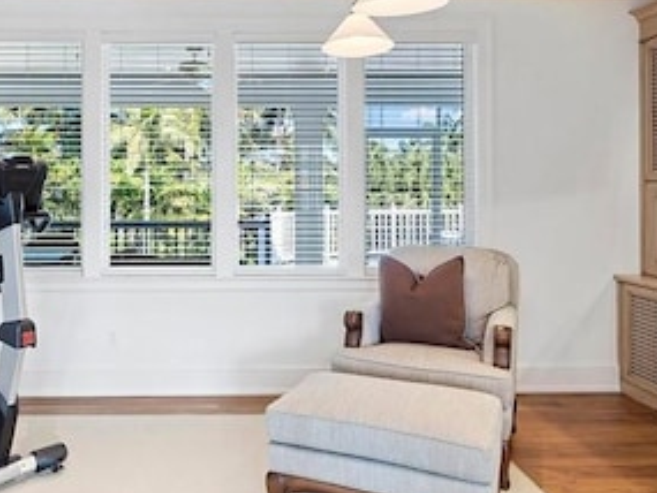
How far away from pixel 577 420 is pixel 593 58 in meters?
2.38

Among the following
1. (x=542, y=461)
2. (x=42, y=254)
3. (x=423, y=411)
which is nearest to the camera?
(x=423, y=411)

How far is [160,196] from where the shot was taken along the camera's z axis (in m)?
4.11

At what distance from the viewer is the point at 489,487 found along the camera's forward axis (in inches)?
90.5

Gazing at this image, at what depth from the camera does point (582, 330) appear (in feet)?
15.0

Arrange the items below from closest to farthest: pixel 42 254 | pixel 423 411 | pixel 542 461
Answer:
pixel 423 411 → pixel 542 461 → pixel 42 254

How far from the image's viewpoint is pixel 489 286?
3612mm

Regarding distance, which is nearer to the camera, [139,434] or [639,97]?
[139,434]

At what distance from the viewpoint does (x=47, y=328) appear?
399 cm

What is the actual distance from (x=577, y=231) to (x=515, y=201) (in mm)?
472

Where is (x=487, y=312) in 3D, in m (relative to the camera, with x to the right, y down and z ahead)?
(0.84, 0.34, 3.58)

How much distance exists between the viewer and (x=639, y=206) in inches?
179

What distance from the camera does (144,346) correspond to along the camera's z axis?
4.12m

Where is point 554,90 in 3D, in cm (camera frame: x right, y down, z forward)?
(151, -108, 442)

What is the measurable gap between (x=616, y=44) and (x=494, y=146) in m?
1.09

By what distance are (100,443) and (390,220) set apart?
7.69 feet

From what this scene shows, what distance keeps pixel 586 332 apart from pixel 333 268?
1.78 meters

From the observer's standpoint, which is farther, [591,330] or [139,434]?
[591,330]

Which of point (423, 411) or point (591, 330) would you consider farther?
point (591, 330)

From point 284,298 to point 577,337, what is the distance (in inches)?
79.4

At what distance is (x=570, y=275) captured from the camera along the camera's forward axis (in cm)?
454

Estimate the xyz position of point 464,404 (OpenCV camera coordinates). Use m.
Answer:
(0.51, 0.61, 2.56)

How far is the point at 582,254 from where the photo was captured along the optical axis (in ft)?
14.9
